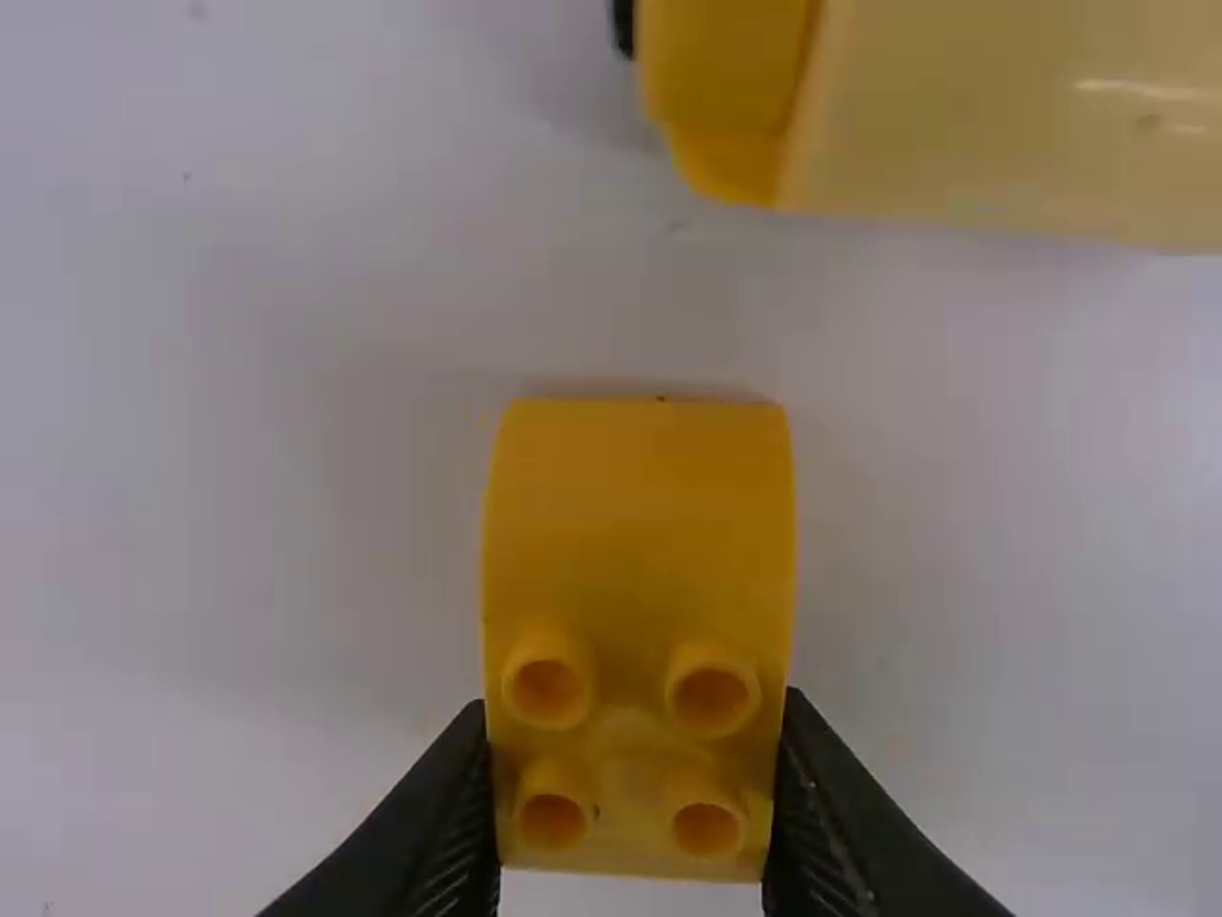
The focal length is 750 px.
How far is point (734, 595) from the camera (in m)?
0.074
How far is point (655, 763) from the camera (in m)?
0.080
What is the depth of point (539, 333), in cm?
8.8
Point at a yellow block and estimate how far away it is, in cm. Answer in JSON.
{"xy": [638, 516], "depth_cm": 7.5}
